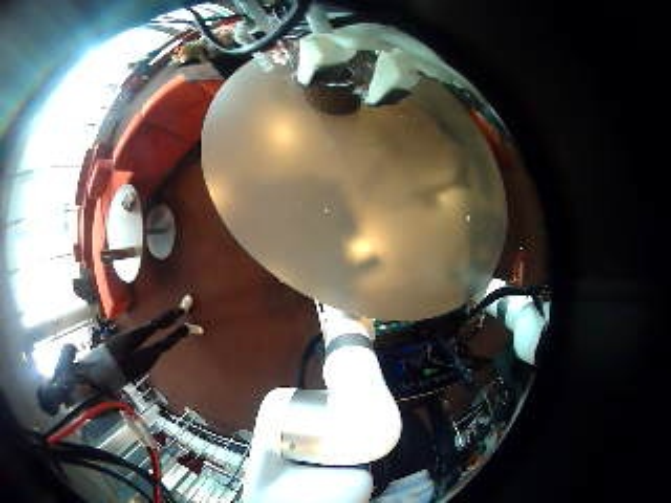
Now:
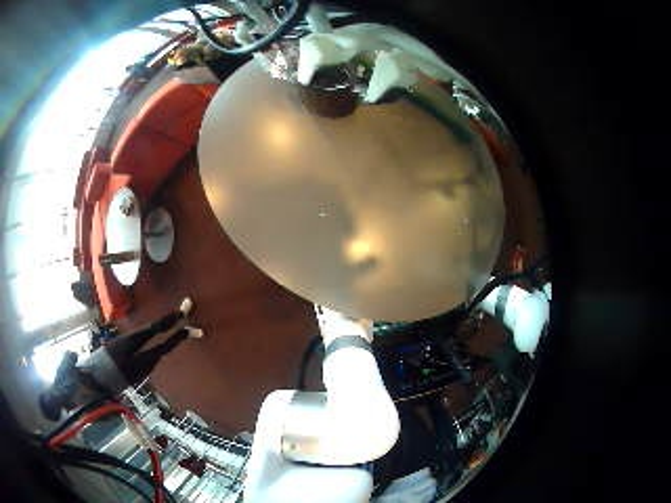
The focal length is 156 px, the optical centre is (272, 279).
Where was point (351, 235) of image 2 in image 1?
[353, 234]
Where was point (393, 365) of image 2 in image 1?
[393, 365]
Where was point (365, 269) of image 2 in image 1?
[367, 268]
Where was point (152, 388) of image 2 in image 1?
[151, 385]
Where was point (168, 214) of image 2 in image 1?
[170, 211]
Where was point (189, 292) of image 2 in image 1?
[190, 290]
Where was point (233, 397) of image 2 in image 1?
[233, 395]
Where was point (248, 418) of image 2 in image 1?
[247, 416]
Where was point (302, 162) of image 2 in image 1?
[305, 160]
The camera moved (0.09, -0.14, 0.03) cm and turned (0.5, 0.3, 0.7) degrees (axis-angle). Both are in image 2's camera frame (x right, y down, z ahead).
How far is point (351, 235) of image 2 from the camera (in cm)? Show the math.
Match in image 1: (353, 234)
Lens distortion: small
With the camera's turn undone = (353, 234) rotated by (-0.5, -0.3, -0.7) degrees = (351, 235)
Shift in x = 351 - 351 = 0 px, too small to triangulate
Estimated depth ~ 26.5 cm
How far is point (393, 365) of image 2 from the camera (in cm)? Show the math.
Match in image 1: (393, 365)
Lens distortion: too large to triangulate
Estimated depth ~ 34.1 cm
